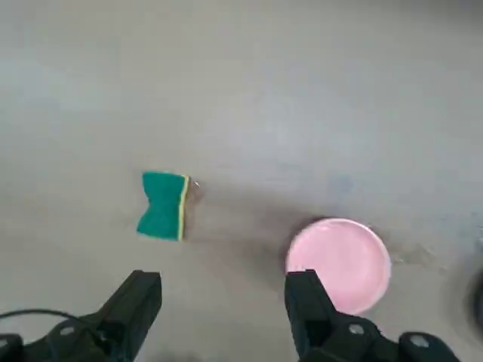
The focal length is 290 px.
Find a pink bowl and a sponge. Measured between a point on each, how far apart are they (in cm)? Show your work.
Pink bowl: pixel (349, 258), depth ~ 43.4 cm
Sponge: pixel (161, 222), depth ~ 46.9 cm
Difference in the image plane ~ 29.4 cm
Depth difference = 46.9 - 43.4 = 3.5 cm
Total distance = sqrt(difference in the image plane**2 + depth difference**2) = sqrt(29.4**2 + 3.5**2) = 29.6 cm
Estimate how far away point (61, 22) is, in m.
0.48
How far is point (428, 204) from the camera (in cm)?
42.9
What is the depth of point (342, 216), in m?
0.45
